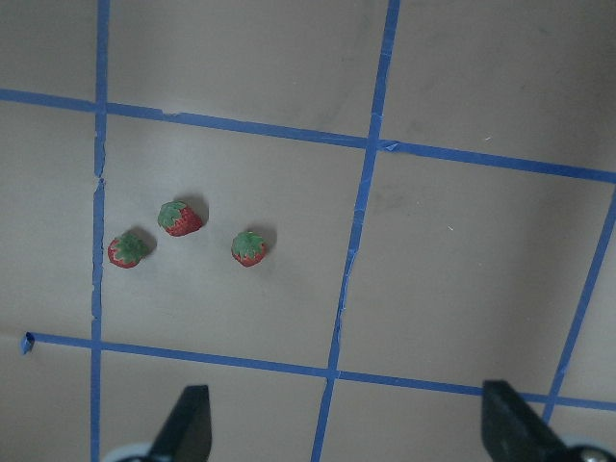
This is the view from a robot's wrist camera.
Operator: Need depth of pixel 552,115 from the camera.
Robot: approx. 39.4 centimetres
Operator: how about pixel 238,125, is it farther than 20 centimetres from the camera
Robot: yep
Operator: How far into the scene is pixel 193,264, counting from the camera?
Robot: approx. 43.2 centimetres
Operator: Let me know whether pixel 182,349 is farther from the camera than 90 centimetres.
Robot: nope
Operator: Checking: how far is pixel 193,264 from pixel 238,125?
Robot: approx. 13.9 centimetres
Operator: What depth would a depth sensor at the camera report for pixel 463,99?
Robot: approx. 39.1 centimetres
